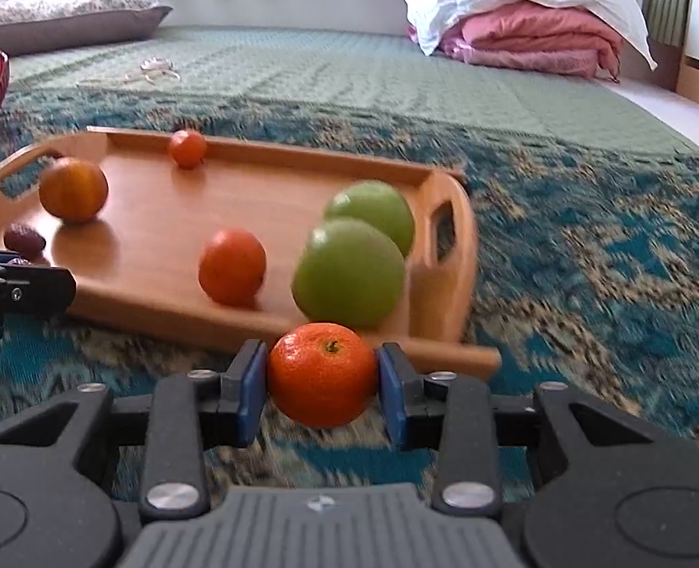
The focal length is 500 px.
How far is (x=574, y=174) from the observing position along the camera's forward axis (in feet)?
1.689

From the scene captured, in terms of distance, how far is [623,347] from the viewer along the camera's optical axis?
0.903 feet

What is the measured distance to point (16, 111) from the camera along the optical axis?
0.581m

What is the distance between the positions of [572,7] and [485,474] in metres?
1.461

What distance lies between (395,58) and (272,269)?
1009 millimetres

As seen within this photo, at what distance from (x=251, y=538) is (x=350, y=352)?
81 millimetres

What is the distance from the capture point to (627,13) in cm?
113.6

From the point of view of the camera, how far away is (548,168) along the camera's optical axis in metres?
0.532

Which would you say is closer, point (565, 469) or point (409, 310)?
point (565, 469)

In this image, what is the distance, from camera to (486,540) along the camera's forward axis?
0.052 meters

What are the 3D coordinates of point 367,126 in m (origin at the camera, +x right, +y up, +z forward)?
(0.023, 0.189, 0.591)

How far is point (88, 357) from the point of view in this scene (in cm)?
23.5

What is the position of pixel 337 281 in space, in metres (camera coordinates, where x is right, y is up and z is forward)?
(-0.006, 0.001, 0.237)

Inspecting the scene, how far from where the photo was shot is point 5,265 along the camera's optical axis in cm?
15.5

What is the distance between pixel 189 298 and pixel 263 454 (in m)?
0.113

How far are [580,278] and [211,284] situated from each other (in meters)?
0.249

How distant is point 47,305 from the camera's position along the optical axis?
177 millimetres

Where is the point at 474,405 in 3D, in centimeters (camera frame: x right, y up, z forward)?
(2.2, -2.2, 8.7)

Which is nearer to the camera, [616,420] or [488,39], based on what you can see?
[616,420]

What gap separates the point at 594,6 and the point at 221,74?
1.025m

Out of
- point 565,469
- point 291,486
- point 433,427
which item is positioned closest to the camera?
point 565,469

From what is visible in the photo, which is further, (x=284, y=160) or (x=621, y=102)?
(x=621, y=102)

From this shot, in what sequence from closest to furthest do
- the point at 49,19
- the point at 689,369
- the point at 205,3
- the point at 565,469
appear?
the point at 565,469 < the point at 689,369 < the point at 49,19 < the point at 205,3
